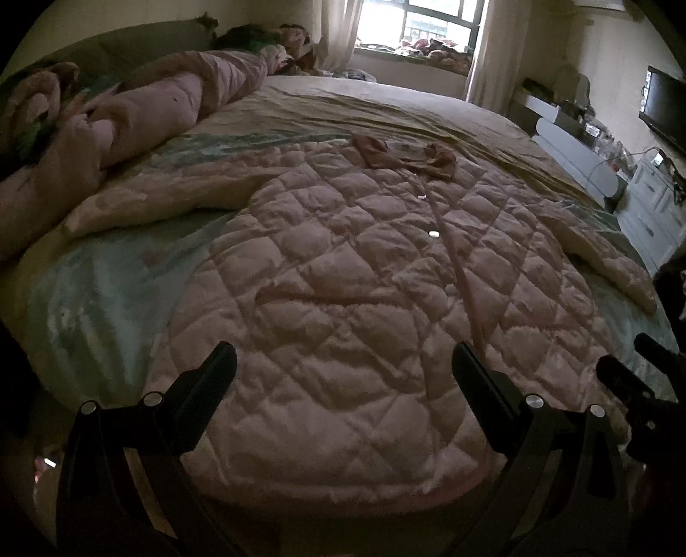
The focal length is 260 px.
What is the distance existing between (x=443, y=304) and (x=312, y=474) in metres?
0.188

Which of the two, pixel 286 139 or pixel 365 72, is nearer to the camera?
pixel 286 139

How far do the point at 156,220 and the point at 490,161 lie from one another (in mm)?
797

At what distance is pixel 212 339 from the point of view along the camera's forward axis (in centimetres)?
18.5

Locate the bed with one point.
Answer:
(107, 300)

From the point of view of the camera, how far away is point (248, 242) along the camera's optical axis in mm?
277

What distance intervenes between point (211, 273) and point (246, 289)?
0.148 ft

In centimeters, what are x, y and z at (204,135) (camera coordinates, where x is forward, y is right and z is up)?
(58.9, -38.6, 38.4)

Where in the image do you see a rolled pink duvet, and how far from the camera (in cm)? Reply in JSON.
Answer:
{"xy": [163, 115], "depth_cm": 51.5}

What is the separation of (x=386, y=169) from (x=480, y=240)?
0.222 m

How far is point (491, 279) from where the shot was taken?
0.274 m

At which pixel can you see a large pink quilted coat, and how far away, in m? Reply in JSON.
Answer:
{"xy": [352, 309], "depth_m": 0.225}

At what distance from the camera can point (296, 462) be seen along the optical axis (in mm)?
129

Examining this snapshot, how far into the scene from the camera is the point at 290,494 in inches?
4.53

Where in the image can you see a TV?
(666, 107)

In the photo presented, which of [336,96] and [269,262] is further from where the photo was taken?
[336,96]

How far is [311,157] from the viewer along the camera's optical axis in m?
0.452

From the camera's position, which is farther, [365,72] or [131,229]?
[365,72]

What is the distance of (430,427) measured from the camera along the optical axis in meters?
0.162

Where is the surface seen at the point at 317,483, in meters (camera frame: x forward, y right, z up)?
(0.122, -0.015, -0.128)

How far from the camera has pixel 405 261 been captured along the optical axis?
28.1 centimetres
